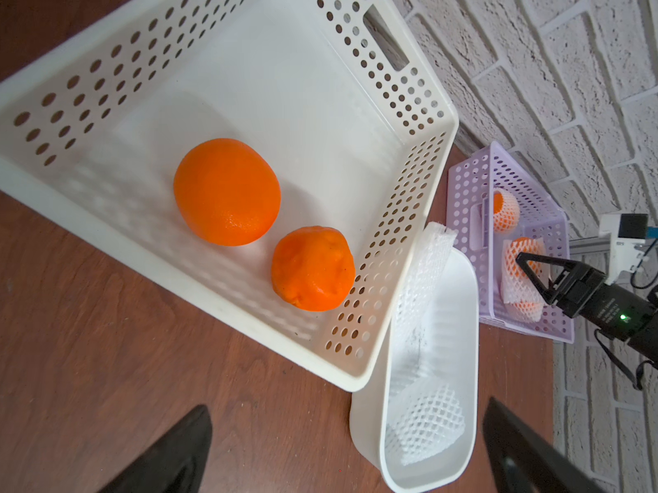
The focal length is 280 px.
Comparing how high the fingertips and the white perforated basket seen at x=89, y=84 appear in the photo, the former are lower.
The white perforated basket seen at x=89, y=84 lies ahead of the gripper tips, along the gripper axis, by 12.4 cm.
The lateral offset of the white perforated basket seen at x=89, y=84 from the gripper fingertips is 15.2 cm to the left.
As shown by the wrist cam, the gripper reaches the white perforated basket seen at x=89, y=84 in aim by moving up.
